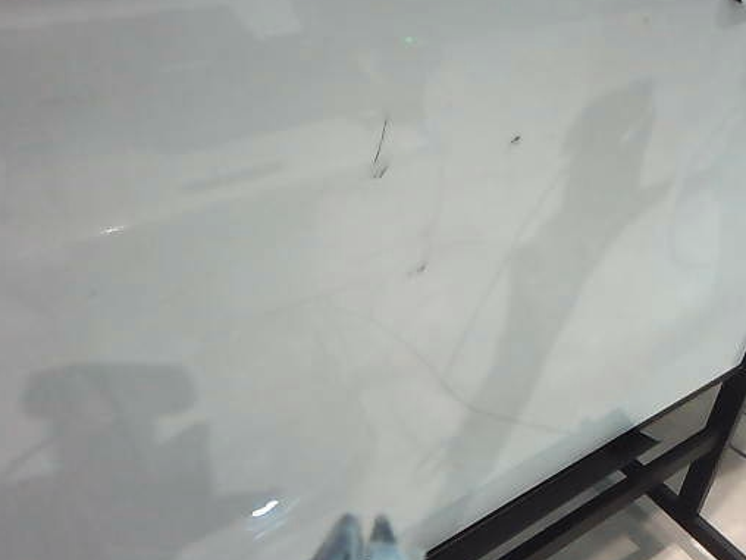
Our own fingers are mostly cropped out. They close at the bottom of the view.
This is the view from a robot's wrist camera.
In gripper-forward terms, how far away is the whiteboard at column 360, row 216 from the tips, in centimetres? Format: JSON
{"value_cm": 34.7}
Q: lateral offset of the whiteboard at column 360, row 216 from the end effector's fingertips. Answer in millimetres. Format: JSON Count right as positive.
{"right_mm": -41}
